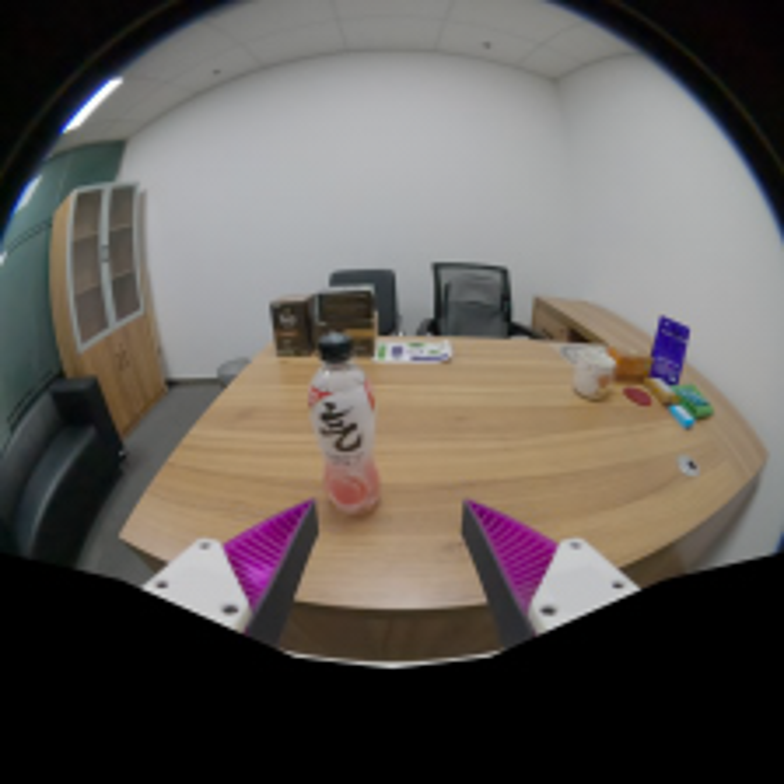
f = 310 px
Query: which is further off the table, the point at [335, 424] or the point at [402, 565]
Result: the point at [335, 424]
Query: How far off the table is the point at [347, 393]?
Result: roughly 167 millimetres
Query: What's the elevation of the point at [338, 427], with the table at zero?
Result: roughly 135 millimetres
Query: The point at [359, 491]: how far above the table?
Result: roughly 44 millimetres
